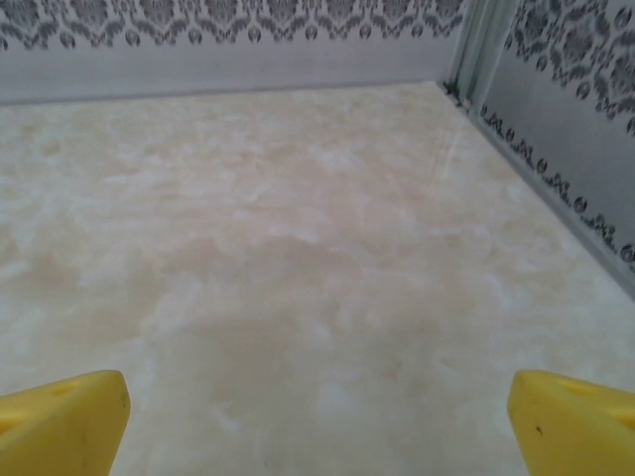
i need the depth for the surface at (616, 243)
In cm, please. No need to be exact. Say it as you would aloud.
Answer:
twenty-nine centimetres
Compare the surface at (405, 297) with the surface at (380, 203): which one is closer to the camera?
Answer:
the surface at (405, 297)
the surface at (315, 234) further than 40 centimetres from cam
Return a boolean.
Answer:
false
Could you tell me how far apart the surface at (616, 243) and the surface at (405, 297) really are? In cm, please. No need to be exact. Say it as you would aloud.
Answer:
nineteen centimetres
Which of the two, the surface at (429, 94) or the surface at (314, 402), is further from the camera?
Answer:
the surface at (429, 94)
Camera distance of the surface at (351, 230)? In cm, please. No need to be exact. Say it as you would aloud.
Answer:
twenty-six centimetres
Tell me the distance between the surface at (314, 402) and the surface at (315, 234). In cm, please. No need to be exact. Say it as you would aloud.
Answer:
eleven centimetres
